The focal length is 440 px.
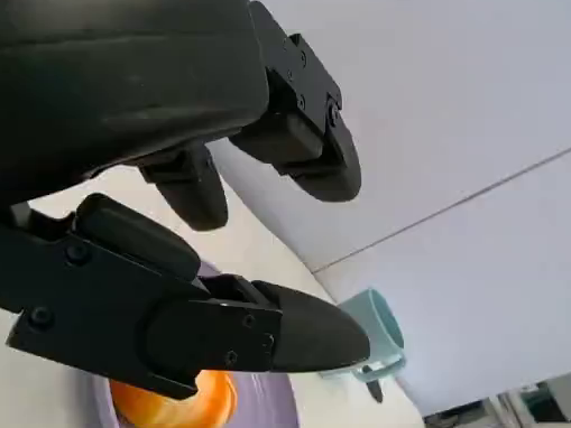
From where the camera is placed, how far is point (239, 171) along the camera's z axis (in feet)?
1.93

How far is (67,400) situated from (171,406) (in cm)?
5.6

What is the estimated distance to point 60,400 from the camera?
0.750 feet

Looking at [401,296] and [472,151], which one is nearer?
[472,151]

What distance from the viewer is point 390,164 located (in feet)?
1.83

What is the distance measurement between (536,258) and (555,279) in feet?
0.16

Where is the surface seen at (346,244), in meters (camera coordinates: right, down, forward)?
(0.085, 0.044, 0.628)

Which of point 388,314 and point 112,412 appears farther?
point 388,314

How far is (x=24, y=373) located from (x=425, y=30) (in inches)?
18.70

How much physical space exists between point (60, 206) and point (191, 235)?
15.4cm

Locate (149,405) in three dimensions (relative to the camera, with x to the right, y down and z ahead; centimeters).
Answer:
(-7.7, 10.8, 24.3)

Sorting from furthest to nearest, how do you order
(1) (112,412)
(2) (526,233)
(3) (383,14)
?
(2) (526,233) → (3) (383,14) → (1) (112,412)

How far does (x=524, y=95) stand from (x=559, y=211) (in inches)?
6.43

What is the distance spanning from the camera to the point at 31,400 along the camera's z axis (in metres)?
0.21

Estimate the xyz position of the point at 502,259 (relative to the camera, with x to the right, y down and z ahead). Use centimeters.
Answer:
(29.6, 6.3, 60.7)

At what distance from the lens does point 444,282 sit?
641mm

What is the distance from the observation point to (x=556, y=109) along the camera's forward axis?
49.8cm

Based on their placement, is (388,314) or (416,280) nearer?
(388,314)

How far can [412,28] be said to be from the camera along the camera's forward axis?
0.48m

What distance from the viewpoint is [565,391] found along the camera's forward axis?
1.20m

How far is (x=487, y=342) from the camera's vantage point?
687mm

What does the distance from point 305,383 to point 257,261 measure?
0.491 feet

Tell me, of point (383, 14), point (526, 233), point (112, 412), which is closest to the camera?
point (112, 412)
